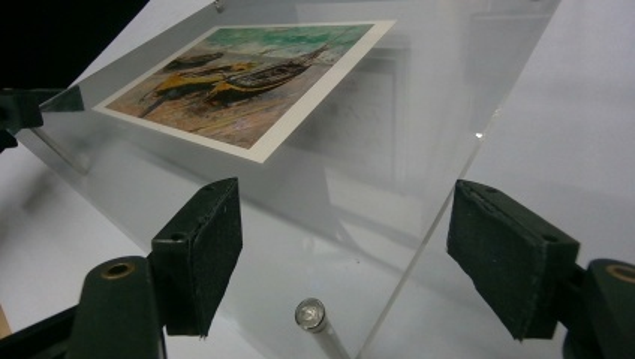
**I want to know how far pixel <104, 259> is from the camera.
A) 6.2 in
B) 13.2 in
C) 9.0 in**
C) 9.0 in

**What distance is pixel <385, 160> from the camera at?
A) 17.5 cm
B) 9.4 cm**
A) 17.5 cm

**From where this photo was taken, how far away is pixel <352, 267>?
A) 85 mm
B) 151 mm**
B) 151 mm

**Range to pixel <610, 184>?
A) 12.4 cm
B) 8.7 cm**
A) 12.4 cm

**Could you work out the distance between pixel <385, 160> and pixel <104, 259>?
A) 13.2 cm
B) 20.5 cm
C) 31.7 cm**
B) 20.5 cm

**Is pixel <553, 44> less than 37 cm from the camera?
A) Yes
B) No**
A) Yes

